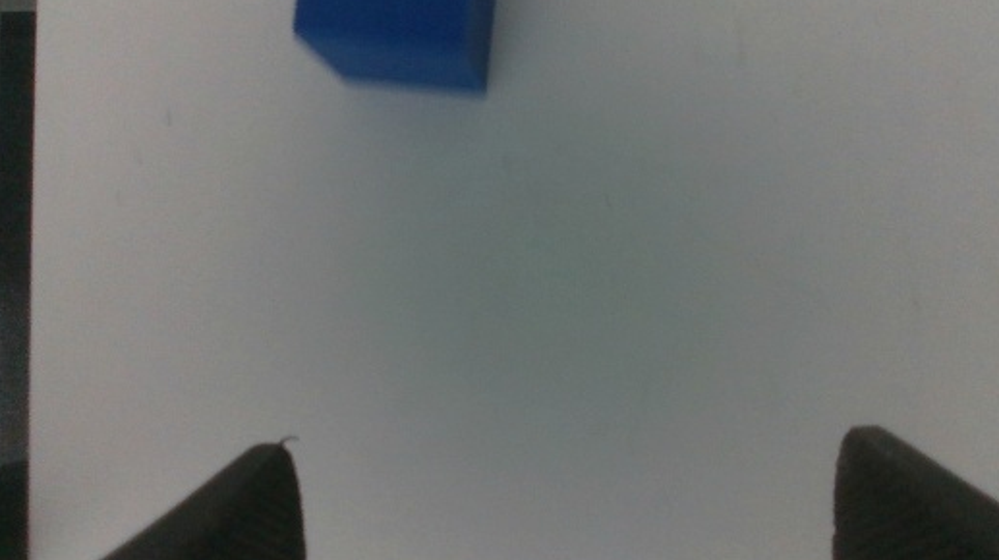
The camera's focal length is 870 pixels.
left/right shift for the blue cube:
left 4.4 centimeters
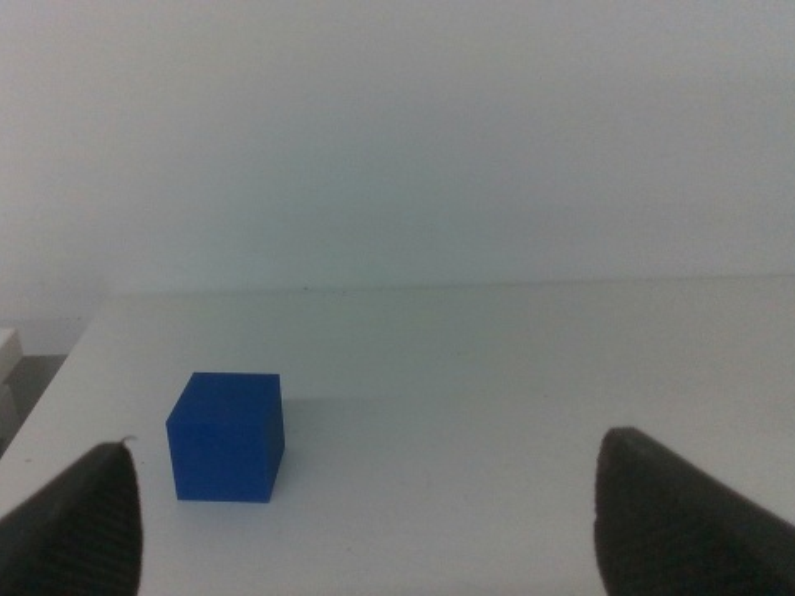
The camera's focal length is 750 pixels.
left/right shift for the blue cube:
left 6.4 centimeters
